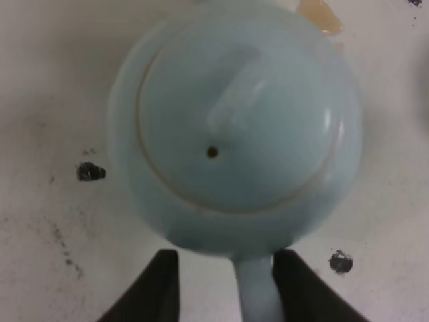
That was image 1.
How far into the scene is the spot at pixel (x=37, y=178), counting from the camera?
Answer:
17.0cm
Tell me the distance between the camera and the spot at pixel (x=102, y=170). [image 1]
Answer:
17.1cm
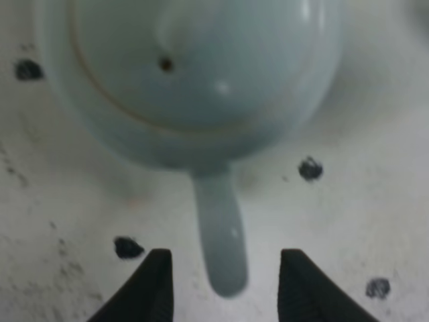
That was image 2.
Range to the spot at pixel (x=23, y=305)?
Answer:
16.2cm
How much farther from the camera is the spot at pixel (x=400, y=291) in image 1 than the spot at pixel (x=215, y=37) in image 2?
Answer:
2.5cm
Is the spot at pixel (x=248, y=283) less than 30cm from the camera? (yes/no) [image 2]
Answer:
yes
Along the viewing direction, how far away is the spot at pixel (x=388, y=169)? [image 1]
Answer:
17.6cm
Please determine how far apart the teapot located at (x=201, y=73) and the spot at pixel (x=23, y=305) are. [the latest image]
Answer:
11.4cm
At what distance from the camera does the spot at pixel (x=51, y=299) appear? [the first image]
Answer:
17.1cm
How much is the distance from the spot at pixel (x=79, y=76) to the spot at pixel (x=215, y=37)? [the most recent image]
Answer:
5.2cm
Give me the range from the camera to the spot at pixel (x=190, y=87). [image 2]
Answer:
15.4cm
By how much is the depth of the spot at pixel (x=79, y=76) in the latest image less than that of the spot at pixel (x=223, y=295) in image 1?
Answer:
2.4cm
